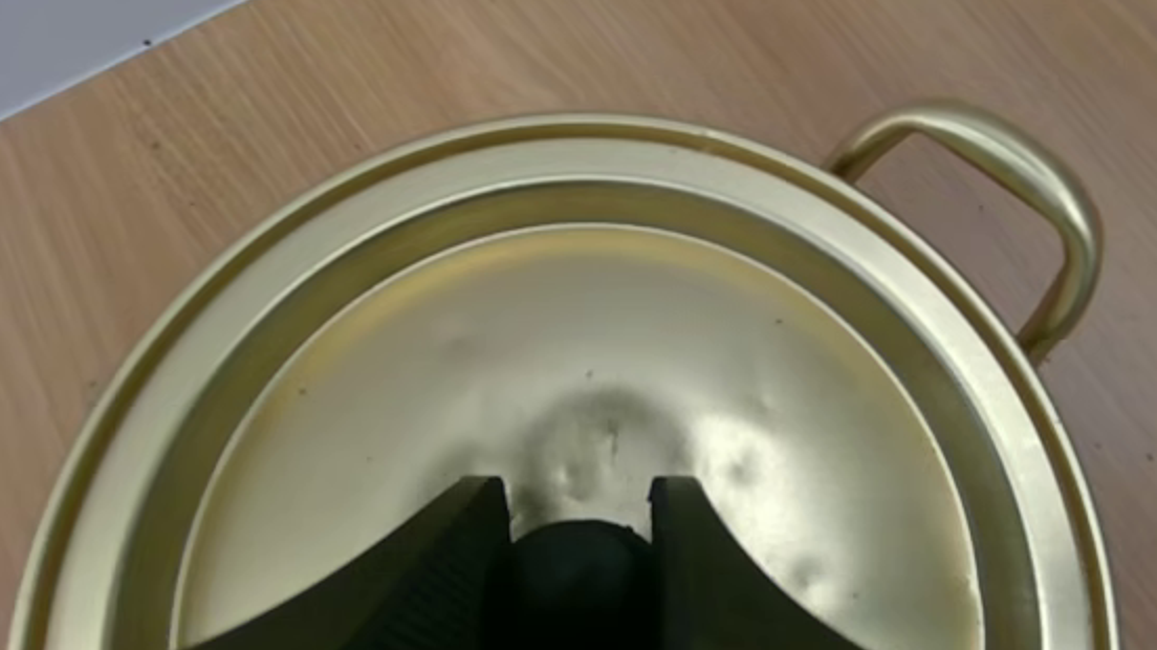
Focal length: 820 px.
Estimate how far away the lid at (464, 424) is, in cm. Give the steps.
Physical size ≈ 17.2 cm
Edges: (110, 391), (1083, 482)
Size in the image = √((1083 − 110)² + (482 − 391)²) = 977 px
Depth = focal length × physical size ÷ size in the image = 820 × 17.2 ÷ 977 = 14.4 cm
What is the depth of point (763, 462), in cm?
14.5
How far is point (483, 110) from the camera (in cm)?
24.9
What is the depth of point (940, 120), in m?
0.143
